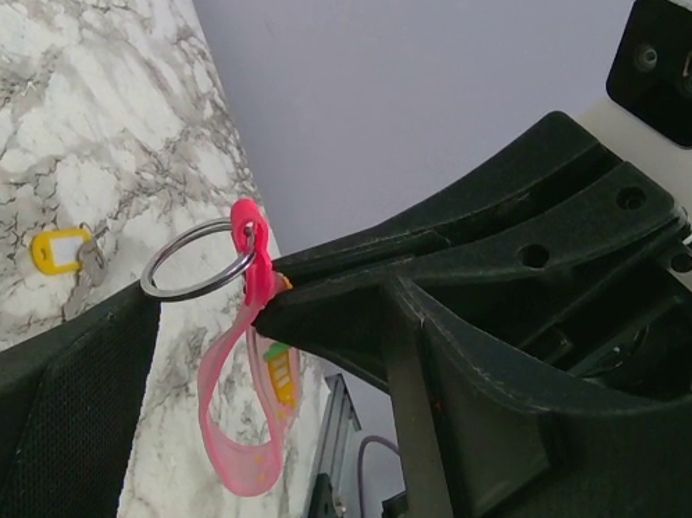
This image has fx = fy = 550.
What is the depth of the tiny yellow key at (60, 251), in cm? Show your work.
True size ≈ 2.2 cm
Endpoints: (59, 231), (63, 272)
Apparent size = √((63 - 59)² + (272 - 231)²) = 41 px
Distance from the camera = focal length · true size / apparent size = 550 · 2.2 / 41 = 29.5 cm
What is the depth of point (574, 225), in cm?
15.8
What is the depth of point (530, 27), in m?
0.66
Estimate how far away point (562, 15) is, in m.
0.65
